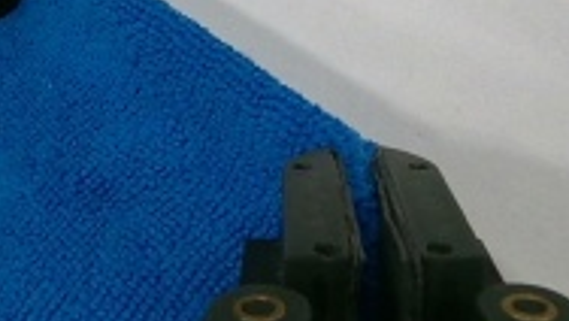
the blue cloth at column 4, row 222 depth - 4.7 inches.
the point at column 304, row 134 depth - 4.0 inches.
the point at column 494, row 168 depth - 4.5 inches.
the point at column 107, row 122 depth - 4.9 inches.
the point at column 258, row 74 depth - 4.4 inches.
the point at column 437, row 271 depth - 2.9 inches.
